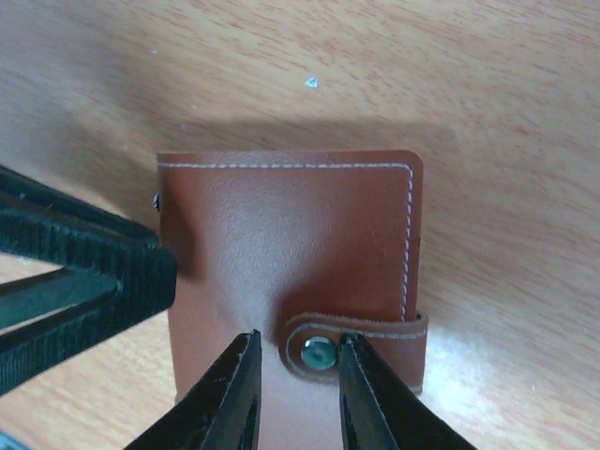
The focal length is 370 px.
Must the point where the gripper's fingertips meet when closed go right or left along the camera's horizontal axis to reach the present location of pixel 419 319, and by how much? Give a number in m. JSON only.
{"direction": "right", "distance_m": 0.031}

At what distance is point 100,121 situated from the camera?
126 millimetres

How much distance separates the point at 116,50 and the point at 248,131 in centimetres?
5.2

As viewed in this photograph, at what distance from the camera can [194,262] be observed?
10.6 cm

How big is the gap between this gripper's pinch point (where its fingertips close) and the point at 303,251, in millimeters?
26

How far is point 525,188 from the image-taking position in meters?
0.097

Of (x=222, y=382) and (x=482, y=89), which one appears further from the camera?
(x=482, y=89)

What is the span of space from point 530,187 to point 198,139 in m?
0.097

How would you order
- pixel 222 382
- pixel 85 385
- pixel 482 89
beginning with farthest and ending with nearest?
1. pixel 85 385
2. pixel 482 89
3. pixel 222 382

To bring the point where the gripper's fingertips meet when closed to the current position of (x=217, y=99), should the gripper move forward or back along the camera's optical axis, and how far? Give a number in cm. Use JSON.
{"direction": "forward", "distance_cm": 1.8}

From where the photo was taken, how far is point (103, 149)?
0.419 feet

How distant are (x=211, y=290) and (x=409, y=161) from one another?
6.4 centimetres

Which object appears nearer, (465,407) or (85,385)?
(465,407)

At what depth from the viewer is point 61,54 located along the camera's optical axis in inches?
4.88

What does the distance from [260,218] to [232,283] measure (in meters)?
0.021

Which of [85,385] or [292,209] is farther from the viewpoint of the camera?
[85,385]

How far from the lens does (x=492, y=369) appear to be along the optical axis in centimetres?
11.0

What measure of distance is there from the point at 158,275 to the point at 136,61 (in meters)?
0.071

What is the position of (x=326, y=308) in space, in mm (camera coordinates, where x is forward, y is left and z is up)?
(98, -8, -23)

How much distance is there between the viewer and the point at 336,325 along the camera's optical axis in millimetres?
96

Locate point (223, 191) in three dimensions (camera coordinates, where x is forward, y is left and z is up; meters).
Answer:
(0.099, 0.020, 0.008)

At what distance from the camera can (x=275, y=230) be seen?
0.097m

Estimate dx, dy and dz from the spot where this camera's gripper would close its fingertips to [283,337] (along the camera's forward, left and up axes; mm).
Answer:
(4, 4, 3)

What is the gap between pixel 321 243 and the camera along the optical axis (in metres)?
0.095

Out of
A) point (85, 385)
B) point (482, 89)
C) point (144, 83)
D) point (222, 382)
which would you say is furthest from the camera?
point (85, 385)

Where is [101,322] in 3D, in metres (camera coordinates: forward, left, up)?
(0.088, 0.047, -0.024)

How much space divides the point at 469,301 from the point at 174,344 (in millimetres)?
90
